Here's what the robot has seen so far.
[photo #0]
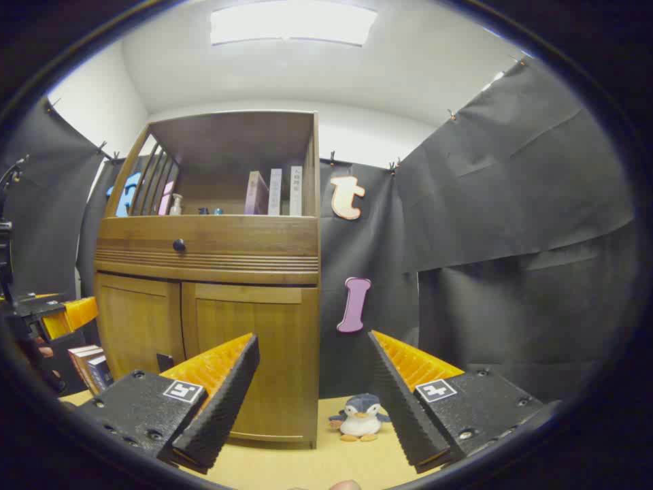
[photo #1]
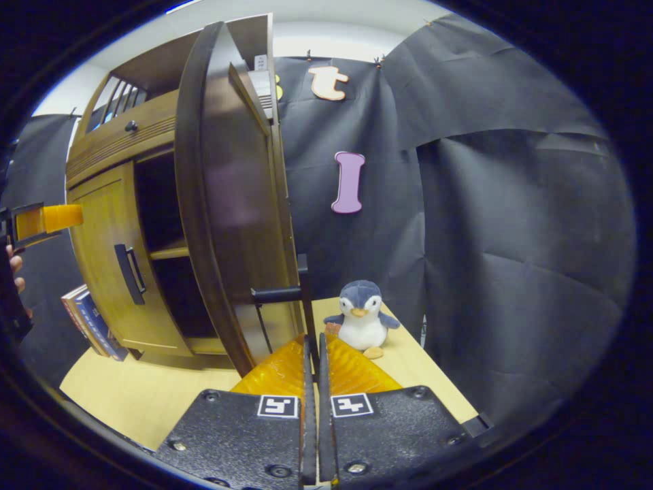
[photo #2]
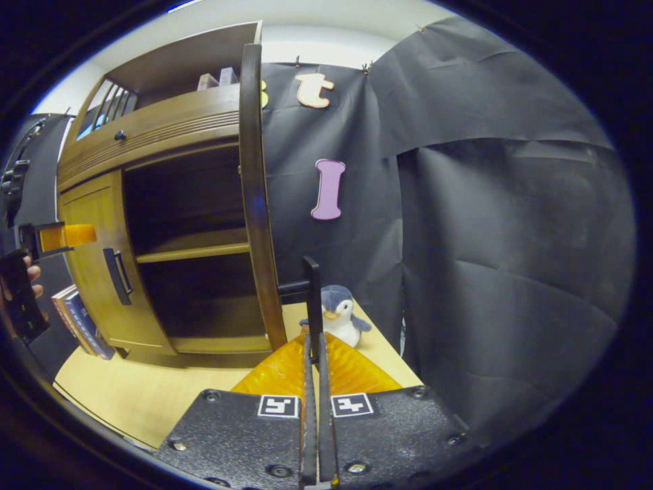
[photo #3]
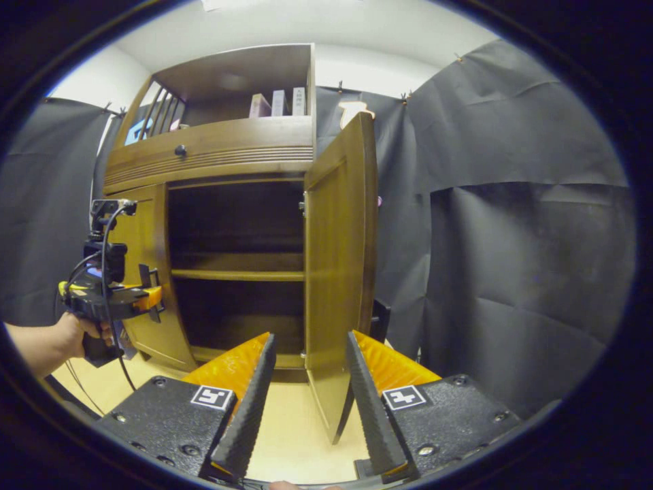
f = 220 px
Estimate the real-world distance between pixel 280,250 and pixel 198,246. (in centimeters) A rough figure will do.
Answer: Roughly 29 centimetres.
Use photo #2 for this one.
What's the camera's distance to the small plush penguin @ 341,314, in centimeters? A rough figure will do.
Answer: Depth: 51 centimetres.
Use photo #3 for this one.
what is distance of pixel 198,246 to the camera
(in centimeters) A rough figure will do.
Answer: Looks like 66 centimetres.
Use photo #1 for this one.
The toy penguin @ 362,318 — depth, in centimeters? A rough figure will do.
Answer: Its depth is about 49 centimetres.
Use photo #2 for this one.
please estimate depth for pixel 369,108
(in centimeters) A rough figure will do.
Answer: The depth is 95 centimetres.
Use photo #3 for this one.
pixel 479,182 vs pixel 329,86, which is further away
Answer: Pixel 329,86 sits farther back.
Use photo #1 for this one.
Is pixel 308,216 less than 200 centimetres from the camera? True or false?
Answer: true
